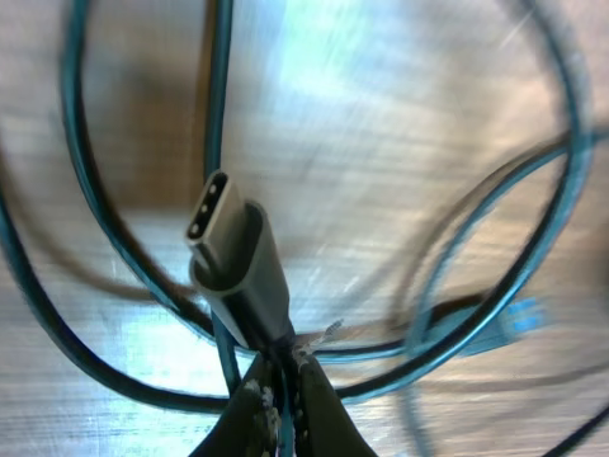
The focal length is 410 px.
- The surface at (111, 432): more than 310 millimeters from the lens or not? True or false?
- false
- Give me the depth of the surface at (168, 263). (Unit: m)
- Estimated at 0.118 meters.
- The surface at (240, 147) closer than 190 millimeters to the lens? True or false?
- true
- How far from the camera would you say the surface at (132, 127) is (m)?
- 0.104 meters, roughly.
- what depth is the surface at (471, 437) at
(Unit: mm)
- Roughly 169 millimeters.
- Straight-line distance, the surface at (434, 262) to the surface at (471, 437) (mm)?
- approx 85 millimeters
